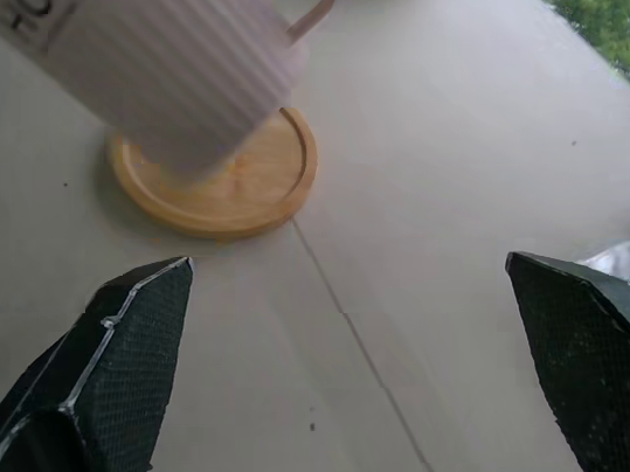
### The mug near x=171, y=56 vs the point at x=625, y=175: is the first one nearer the camera? Reply YES or NO.
YES

### What is the Euclidean distance between the point at x=277, y=302 and the point at x=364, y=435, in inches? Number only.
3.2

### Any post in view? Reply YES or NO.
NO

